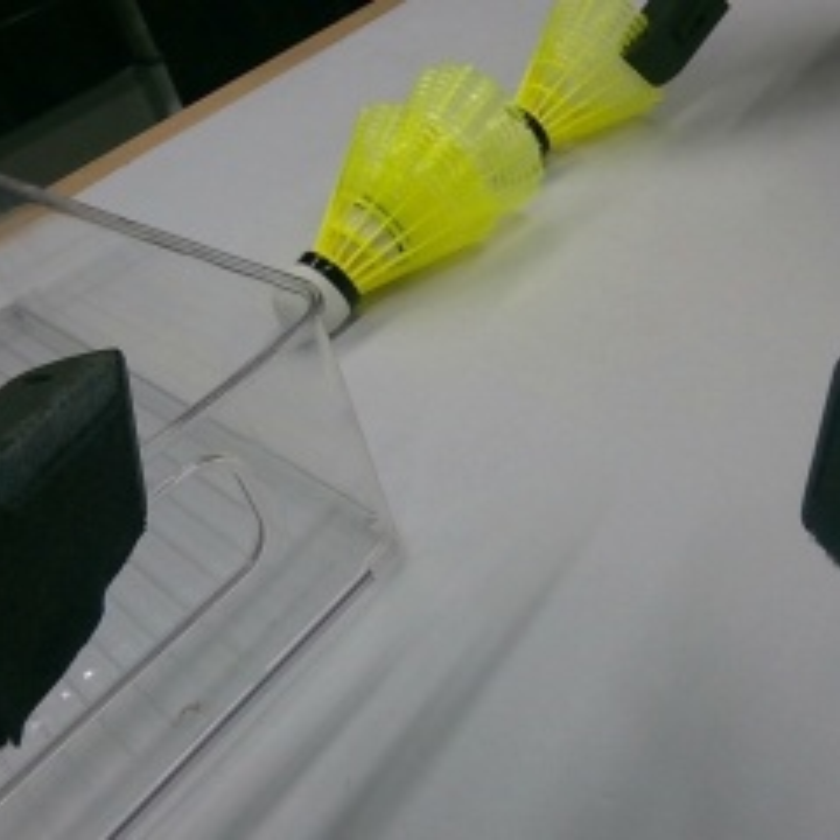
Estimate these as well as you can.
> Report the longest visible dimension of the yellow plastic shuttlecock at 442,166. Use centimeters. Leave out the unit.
8.6
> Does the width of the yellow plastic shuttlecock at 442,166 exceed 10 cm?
no
